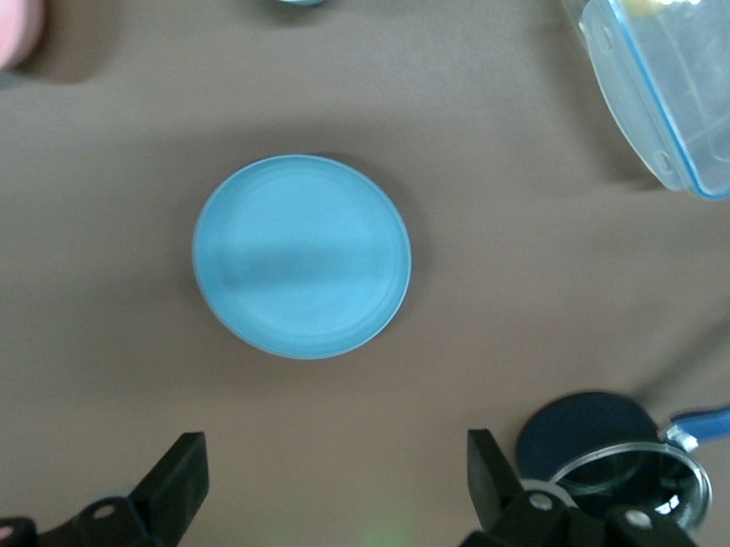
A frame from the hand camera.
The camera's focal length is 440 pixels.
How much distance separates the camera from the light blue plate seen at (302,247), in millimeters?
Looks like 419 millimeters.

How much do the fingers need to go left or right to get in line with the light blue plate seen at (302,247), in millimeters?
That's 48 millimeters to the left.

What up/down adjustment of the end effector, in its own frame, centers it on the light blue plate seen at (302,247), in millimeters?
Should be 56 millimeters up.

